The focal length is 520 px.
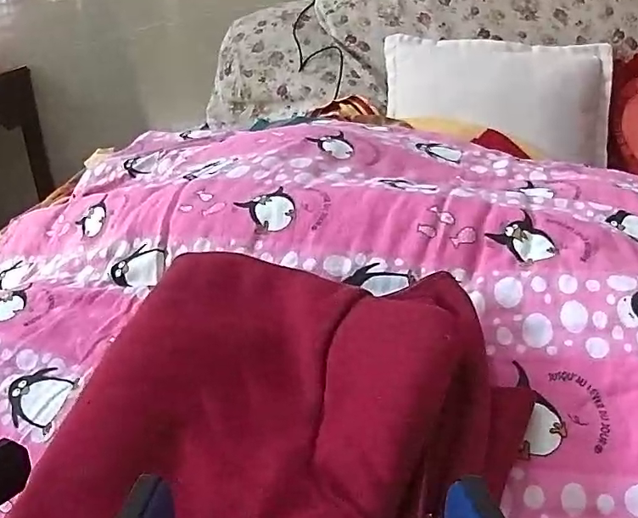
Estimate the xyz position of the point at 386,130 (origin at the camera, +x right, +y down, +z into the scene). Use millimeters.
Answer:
(78, -152, 601)

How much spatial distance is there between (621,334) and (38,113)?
196.9 cm

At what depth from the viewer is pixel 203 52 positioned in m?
1.40

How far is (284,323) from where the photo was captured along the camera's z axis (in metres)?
0.27

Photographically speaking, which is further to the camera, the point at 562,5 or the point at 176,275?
the point at 562,5

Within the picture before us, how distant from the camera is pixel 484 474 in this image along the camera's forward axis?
20.3 centimetres

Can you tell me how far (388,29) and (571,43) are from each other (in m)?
0.35

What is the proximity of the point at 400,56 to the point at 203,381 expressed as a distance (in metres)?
0.83

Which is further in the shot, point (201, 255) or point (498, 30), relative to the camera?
point (498, 30)

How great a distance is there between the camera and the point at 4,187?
187.5 cm

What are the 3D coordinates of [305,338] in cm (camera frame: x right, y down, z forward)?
(-0.6, 3.8, 25.1)

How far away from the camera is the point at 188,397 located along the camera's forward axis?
0.21m

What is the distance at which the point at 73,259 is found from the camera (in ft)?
1.44

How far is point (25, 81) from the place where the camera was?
1.61m

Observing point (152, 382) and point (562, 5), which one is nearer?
point (152, 382)

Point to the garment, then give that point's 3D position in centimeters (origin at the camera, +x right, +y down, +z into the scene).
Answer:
(281,429), at (-1.5, 6.8, 20.3)

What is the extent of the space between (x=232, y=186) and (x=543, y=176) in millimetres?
307

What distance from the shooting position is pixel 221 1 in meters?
1.30
